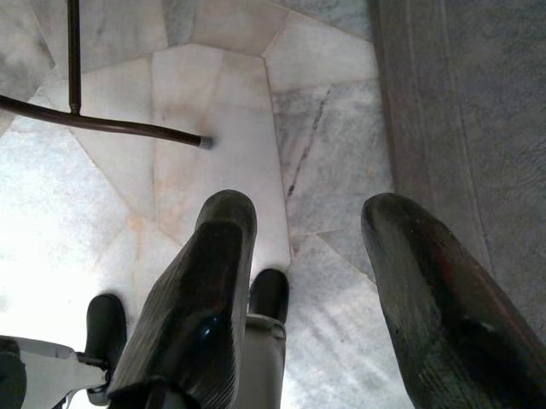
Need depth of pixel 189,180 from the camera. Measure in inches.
26.8

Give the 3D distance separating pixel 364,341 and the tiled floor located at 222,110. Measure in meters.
0.522

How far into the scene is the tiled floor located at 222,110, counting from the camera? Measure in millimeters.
698

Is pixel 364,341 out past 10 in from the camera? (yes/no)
Yes.

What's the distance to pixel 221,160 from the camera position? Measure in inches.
26.9

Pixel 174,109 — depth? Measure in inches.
27.7

